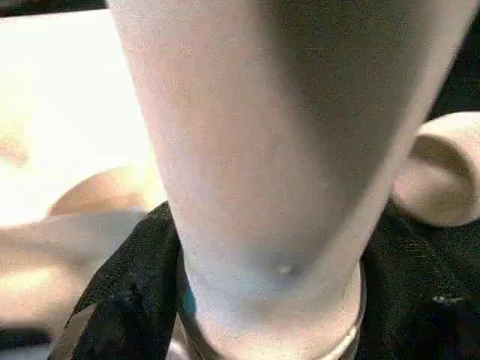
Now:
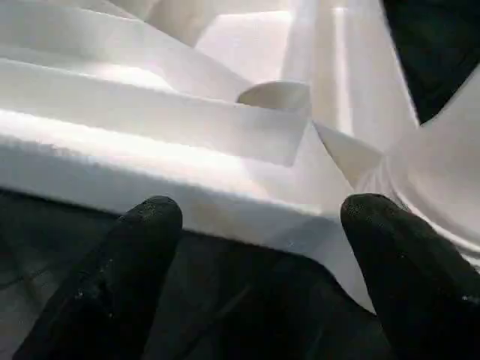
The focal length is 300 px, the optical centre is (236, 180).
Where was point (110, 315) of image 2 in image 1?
on the gripper
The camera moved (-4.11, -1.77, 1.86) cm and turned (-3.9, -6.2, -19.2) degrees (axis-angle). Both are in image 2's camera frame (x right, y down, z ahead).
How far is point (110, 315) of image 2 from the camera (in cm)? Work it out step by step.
In image 1: it moves with the camera, so can't triangulate
Estimated depth ~ 6.3 cm
